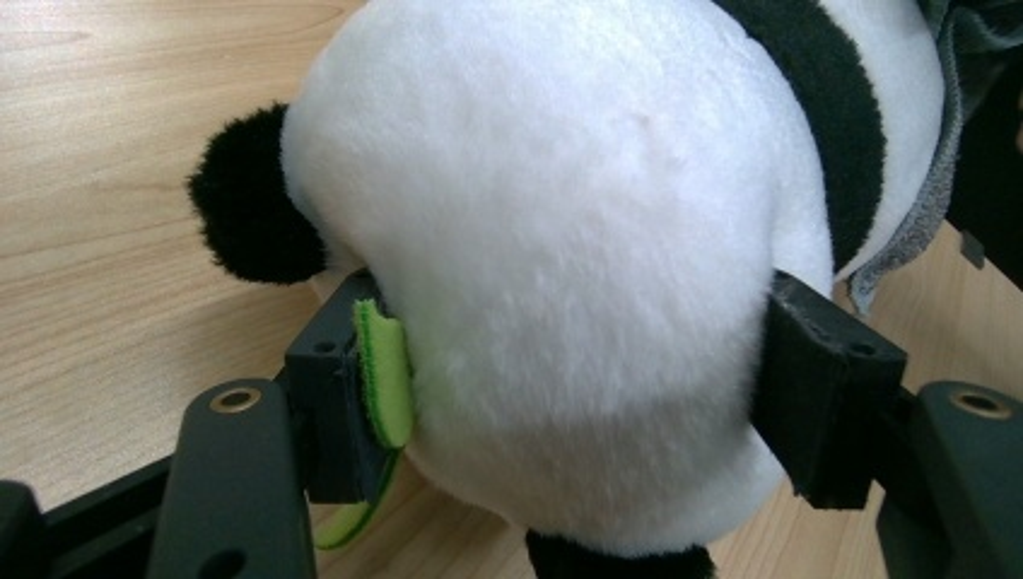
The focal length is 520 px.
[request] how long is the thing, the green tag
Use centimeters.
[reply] It comes to about 2.3cm.
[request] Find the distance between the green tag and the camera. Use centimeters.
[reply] I'd estimate 7.6cm.
